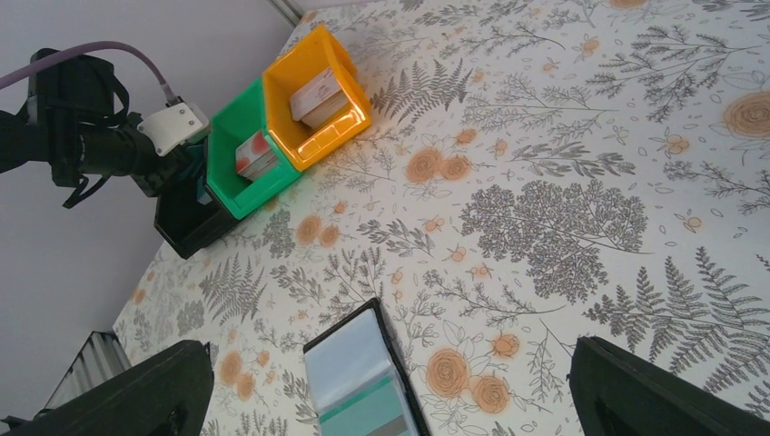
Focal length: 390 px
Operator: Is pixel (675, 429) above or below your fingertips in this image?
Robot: Below.
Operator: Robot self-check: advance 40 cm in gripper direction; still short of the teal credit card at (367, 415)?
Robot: No.
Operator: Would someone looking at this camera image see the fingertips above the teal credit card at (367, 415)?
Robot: Yes.
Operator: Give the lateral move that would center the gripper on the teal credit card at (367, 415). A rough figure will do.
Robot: 1 in to the left.
